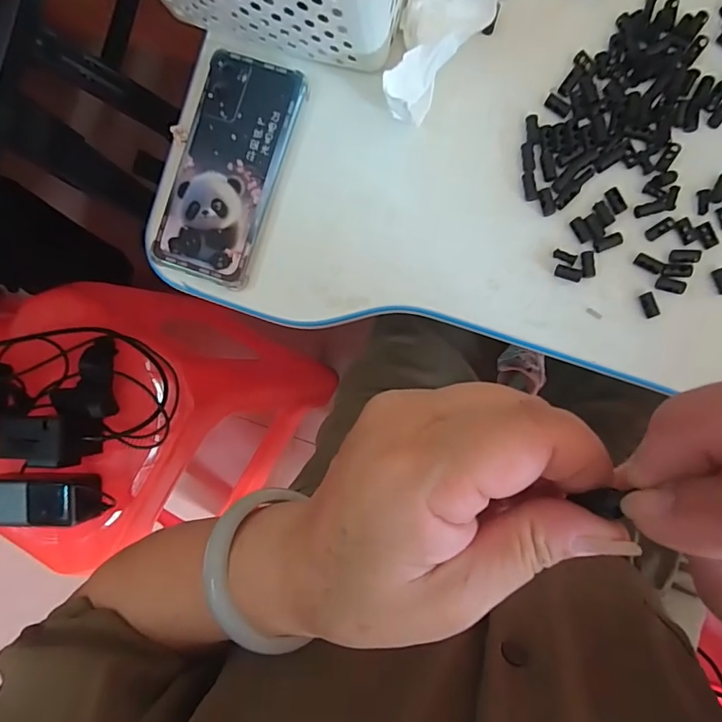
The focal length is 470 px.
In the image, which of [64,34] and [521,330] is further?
[64,34]

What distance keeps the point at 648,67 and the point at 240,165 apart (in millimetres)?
302

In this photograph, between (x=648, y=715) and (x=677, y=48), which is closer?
(x=648, y=715)

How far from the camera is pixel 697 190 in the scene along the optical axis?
33.2 centimetres

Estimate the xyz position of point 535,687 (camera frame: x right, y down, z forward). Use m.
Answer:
(0.083, 0.153, 0.204)

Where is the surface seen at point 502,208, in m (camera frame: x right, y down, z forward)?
(0.106, -0.110, 0.353)

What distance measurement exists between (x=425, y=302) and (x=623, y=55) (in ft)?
0.725

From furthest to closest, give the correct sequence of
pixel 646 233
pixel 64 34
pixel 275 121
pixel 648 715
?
pixel 64 34, pixel 275 121, pixel 646 233, pixel 648 715

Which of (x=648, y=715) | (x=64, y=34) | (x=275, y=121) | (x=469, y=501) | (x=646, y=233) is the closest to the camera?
(x=469, y=501)

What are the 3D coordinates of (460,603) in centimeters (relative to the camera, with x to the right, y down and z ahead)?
(2.8, 6.9, 12.6)

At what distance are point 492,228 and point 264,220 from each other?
0.563ft

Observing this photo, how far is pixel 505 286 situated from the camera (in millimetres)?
351

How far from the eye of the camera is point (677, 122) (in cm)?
33.8

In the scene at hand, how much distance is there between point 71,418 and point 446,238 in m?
0.467

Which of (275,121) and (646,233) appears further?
(275,121)

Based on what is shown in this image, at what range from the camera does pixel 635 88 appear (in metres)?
0.346

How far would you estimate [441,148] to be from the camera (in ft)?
1.185

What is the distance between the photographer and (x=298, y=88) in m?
0.375

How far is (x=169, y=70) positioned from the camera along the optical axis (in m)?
0.485

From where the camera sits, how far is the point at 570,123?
34.8 cm

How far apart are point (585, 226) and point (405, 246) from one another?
0.425 ft

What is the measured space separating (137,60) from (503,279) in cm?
39.9

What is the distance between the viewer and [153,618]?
23.5cm
